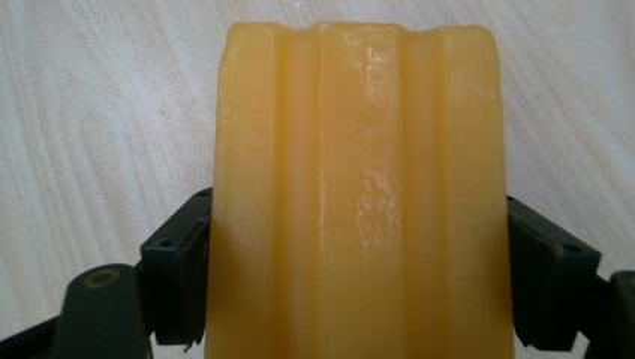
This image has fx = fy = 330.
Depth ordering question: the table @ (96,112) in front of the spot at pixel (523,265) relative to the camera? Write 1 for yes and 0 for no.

0

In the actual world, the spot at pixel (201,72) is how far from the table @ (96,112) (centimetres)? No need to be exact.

Roughly 4 cm

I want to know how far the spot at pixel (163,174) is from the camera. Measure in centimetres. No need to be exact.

Roughly 11 cm

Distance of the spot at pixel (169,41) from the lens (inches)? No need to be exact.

Roughly 4 in

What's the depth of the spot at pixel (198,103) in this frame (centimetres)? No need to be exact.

Roughly 11 cm

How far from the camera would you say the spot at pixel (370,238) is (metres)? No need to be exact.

Roughly 0.07 m

